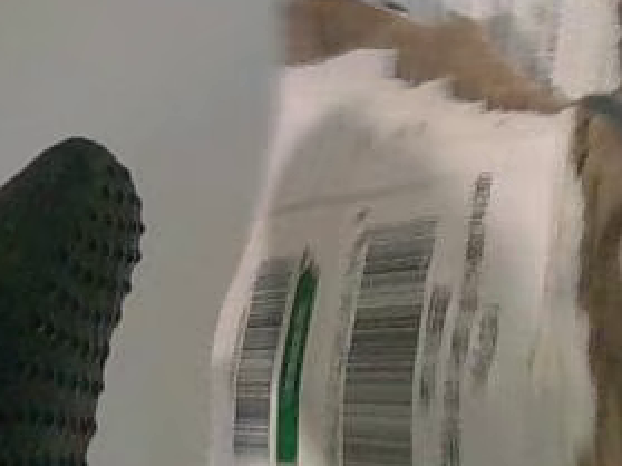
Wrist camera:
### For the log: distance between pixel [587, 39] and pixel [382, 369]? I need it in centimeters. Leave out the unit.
5.3

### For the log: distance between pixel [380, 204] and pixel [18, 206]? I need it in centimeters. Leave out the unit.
6.0

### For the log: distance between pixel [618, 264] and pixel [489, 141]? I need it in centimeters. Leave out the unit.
2.6

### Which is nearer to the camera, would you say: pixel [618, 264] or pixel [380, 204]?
pixel [618, 264]

